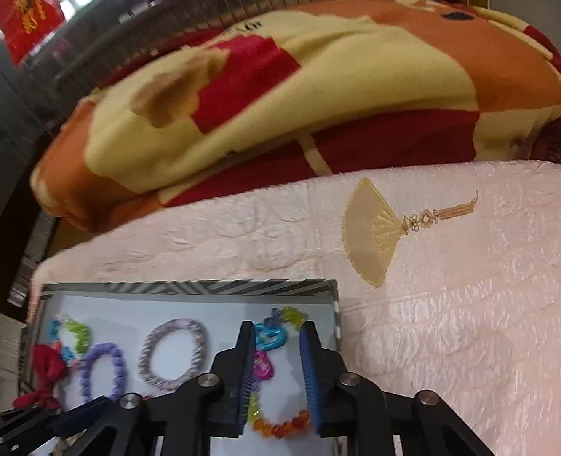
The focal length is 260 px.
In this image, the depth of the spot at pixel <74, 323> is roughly 7.6 in.
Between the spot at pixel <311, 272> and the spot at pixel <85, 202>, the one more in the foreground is the spot at pixel <311, 272>.
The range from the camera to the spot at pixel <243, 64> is 6.4 in.
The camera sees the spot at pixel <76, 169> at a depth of 6.7 in.
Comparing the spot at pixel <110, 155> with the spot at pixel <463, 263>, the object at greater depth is the spot at pixel <110, 155>.
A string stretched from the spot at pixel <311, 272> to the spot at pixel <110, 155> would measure 7.1 in.
